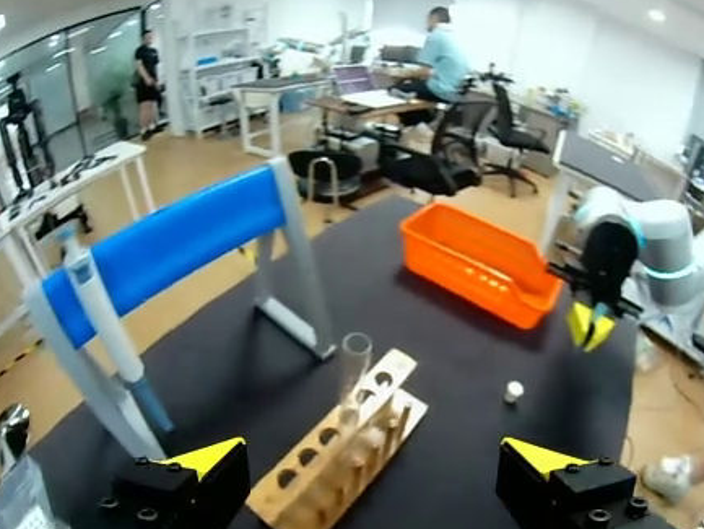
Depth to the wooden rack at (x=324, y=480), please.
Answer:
Around 28.1cm.
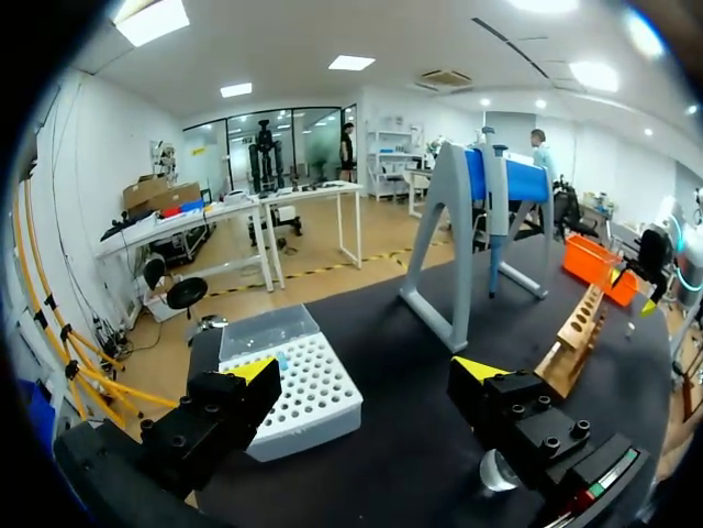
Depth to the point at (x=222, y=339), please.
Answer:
Around 27.2cm.
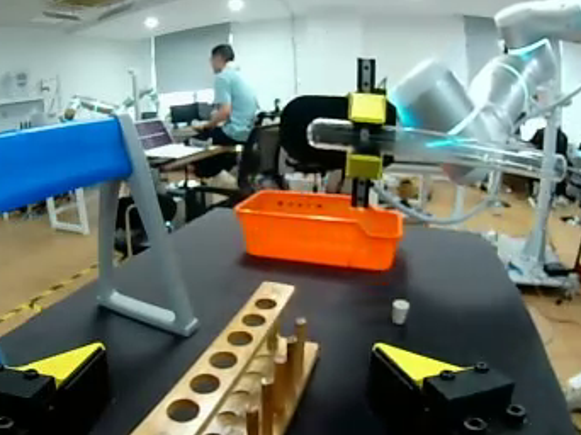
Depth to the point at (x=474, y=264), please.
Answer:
Around 62.4cm.
